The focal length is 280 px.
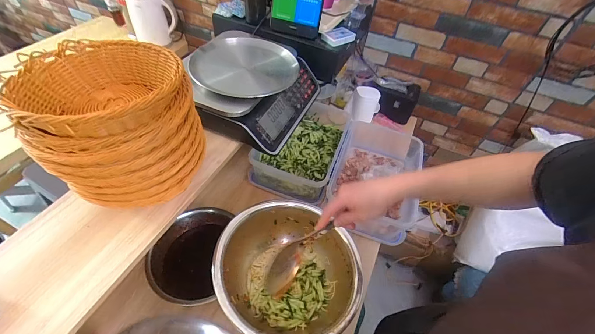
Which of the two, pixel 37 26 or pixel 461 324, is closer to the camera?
pixel 461 324

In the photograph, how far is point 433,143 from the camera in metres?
1.20

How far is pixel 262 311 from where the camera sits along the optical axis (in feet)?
1.82

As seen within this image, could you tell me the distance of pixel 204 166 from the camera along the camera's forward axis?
1.964 ft

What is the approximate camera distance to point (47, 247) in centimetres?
44.2

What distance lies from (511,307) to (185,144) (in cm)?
45.4

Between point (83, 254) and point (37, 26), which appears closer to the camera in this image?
point (83, 254)

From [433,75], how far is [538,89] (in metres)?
0.31

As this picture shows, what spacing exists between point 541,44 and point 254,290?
1.04 meters

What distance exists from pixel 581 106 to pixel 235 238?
110.5cm

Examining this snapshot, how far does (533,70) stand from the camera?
0.86 metres

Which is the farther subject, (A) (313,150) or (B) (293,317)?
(A) (313,150)

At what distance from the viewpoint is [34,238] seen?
0.45 meters

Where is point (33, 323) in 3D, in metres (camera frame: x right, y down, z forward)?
(-0.353, 0.210, 0.370)

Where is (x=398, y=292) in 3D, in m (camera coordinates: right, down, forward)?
(0.482, 0.602, 1.323)

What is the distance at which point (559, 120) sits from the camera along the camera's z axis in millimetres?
919

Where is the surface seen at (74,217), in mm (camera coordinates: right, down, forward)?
(-382, 87, 473)

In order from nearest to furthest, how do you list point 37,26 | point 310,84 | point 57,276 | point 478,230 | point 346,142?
point 57,276
point 310,84
point 346,142
point 478,230
point 37,26

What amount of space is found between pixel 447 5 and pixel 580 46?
36.7cm

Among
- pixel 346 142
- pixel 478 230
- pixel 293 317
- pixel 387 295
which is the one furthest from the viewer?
pixel 387 295

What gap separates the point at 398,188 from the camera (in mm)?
435

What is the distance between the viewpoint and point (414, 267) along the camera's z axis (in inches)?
51.44

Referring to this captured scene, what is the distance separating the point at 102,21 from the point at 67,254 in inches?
54.28
